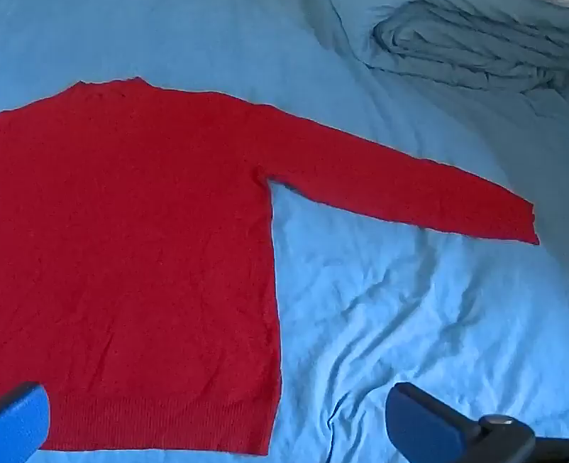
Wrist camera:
From where the camera sits, does the point at (20, 130) lie nearer than the point at (408, 79)?
yes
So how much further back is the point at (369, 120) than the point at (206, 393), then? A rough figure will do. Say it as you would aloud.
thirty-one centimetres
At what distance from the camera does the point at (63, 146) appear? A rough figure will do. Say it as you would aloud.
seventy-five centimetres
The point at (326, 35) or the point at (485, 308): which one is farther away from the camera?
the point at (326, 35)
How far off is the point at (408, 79) from the point at (20, 130)? A rough figure will do. Say it as you would aloud.
sixty-six centimetres
